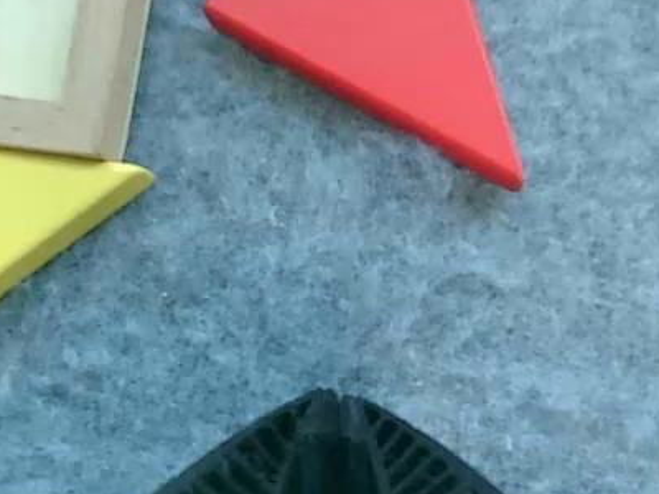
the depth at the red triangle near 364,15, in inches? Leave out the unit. 5.4
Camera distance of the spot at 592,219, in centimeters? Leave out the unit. 13.3
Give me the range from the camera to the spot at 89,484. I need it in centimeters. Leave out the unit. 13.6
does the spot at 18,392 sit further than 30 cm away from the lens No
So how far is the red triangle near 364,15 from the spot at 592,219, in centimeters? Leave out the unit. 5.6
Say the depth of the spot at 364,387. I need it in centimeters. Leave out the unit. 13.3
